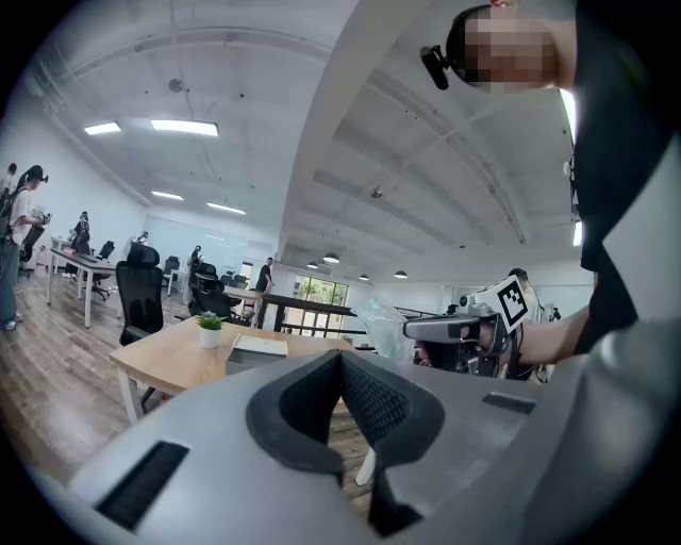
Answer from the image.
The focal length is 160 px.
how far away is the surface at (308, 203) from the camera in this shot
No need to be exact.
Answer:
4.6 metres.
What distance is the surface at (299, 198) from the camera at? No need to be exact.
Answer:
About 1.9 metres from the camera.
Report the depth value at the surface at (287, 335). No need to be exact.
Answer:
1.1 metres or so.
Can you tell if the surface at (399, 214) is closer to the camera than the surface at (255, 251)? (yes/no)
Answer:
yes
